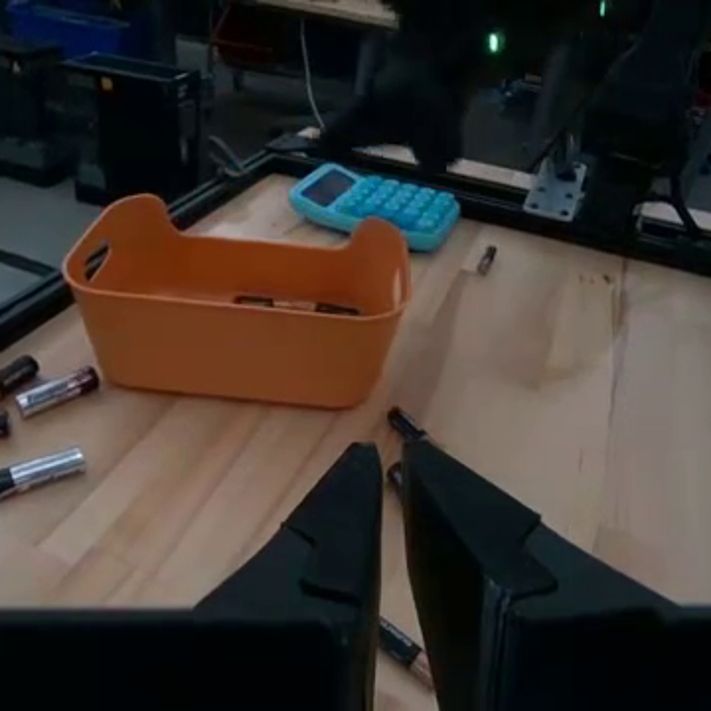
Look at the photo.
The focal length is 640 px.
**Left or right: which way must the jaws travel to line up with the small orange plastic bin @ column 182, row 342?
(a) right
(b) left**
(b) left

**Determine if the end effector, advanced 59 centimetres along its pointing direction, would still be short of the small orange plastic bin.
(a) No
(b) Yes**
(a) No

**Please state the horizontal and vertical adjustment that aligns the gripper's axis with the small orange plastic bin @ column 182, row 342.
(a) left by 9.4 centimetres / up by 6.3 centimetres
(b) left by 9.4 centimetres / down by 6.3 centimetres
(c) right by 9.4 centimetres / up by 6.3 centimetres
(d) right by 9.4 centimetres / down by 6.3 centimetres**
(b) left by 9.4 centimetres / down by 6.3 centimetres

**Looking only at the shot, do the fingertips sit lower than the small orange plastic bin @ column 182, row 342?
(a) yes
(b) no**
(a) yes

